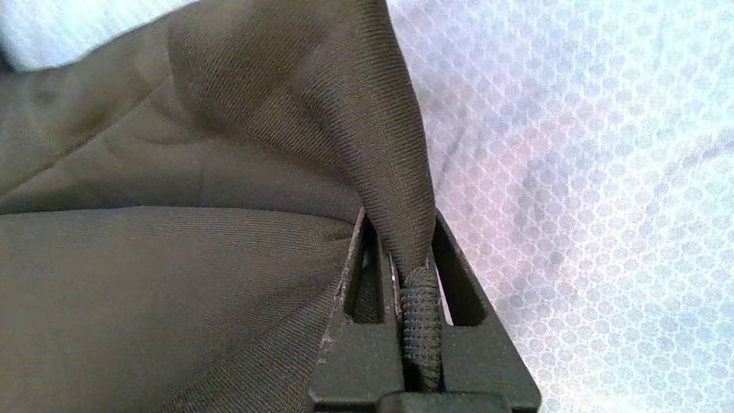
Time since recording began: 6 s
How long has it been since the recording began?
6 seconds
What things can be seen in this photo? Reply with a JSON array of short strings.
["dark fabric item", "gripper jaws", "pale patterned cloth"]
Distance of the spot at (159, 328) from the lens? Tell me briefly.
Its depth is about 166 mm.
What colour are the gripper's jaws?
The gripper's jaws are black.
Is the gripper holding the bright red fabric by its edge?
No, the fabric it holds is dark, not red.
